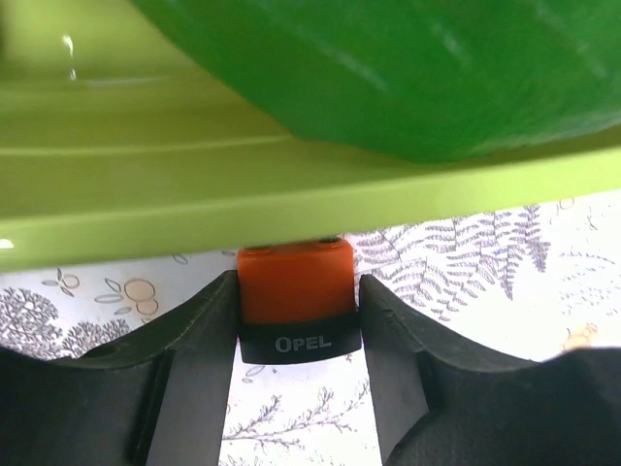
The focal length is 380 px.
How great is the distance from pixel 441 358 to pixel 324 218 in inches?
1.32

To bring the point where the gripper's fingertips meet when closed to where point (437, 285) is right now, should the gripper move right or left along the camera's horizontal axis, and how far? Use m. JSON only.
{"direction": "right", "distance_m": 0.060}

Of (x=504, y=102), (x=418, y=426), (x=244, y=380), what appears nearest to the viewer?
(x=504, y=102)

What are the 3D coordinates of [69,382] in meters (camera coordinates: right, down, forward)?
(-0.027, 0.017, 0.044)

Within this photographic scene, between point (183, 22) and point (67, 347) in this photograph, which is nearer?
point (183, 22)

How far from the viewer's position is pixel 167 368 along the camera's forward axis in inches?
2.64

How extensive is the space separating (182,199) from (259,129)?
4.5 cm

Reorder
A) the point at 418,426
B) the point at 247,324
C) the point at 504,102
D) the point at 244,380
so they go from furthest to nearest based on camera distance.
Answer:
the point at 244,380 > the point at 247,324 > the point at 418,426 > the point at 504,102

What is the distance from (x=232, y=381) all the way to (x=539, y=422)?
14.4cm

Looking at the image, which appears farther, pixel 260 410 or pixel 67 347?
pixel 260 410

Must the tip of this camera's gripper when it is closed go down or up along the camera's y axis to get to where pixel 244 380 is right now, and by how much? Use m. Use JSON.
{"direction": "down", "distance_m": 0.045}

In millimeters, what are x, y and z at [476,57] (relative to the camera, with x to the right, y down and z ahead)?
(21, -21, 45)

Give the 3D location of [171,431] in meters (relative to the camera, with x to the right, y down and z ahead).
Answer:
(-0.024, 0.036, 0.070)

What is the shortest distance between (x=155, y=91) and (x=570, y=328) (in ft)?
0.70

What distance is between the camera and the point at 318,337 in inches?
5.36

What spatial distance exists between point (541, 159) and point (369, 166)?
3.0 cm

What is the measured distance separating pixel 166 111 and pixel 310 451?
16.9 centimetres

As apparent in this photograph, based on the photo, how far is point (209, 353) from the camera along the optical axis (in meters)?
0.10

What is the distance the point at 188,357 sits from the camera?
8.0 centimetres

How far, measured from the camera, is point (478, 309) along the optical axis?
175 millimetres

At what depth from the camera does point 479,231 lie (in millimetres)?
161

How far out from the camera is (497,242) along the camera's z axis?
0.539 ft

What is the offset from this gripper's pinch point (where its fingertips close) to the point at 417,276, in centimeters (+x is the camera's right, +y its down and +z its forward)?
(5.1, -0.1, 1.4)

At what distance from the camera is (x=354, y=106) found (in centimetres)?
5.7

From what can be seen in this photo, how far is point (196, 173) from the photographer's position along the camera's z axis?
0.07m

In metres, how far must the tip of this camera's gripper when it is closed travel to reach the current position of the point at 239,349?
0.04

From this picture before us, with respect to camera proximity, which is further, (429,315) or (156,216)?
(429,315)
